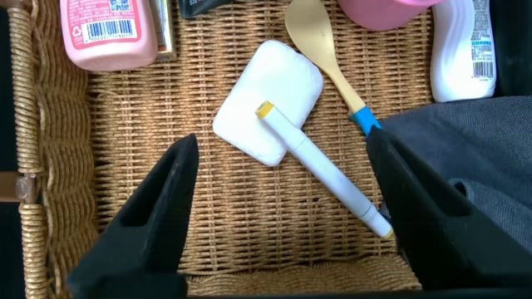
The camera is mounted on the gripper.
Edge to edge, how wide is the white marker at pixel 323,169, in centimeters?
1.6 centimeters.

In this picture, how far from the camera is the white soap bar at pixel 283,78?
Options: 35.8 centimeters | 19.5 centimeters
19.5 centimeters

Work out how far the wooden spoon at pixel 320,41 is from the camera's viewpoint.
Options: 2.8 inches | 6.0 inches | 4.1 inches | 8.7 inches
8.7 inches

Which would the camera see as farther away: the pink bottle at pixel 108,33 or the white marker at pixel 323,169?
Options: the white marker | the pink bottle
the white marker

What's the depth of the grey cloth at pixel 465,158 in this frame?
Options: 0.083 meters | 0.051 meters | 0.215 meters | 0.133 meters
0.215 meters

